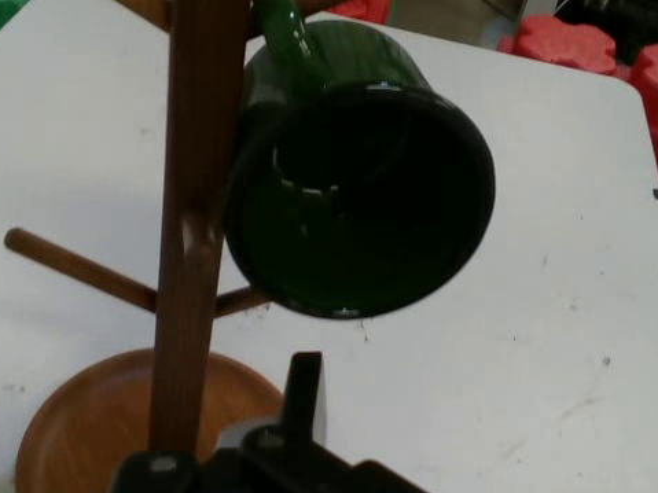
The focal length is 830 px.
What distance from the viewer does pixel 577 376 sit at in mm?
545

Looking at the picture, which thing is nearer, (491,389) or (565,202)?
(491,389)

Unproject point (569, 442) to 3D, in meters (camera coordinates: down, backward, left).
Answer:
(0.119, -0.506, -0.146)

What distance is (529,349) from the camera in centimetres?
55.8

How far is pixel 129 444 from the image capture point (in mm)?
445

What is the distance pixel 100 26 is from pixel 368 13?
14.59 inches

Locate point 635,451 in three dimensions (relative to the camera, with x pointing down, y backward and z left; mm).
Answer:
(125, -508, -187)

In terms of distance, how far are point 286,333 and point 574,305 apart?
0.697 ft

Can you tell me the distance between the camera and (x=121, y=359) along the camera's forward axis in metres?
0.47

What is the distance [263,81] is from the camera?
0.29 m

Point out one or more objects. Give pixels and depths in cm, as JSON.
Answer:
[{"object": "green mug", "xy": [360, 183], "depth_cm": 35.1}]

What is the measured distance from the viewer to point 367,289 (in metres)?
0.30

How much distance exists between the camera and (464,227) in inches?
11.51

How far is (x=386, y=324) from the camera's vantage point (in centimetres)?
55.6

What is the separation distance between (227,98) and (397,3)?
80.17 inches

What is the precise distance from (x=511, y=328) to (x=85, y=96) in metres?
0.39

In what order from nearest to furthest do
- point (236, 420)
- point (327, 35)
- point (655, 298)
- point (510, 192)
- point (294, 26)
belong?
point (294, 26) < point (327, 35) < point (236, 420) < point (655, 298) < point (510, 192)

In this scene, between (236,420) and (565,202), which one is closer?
(236,420)
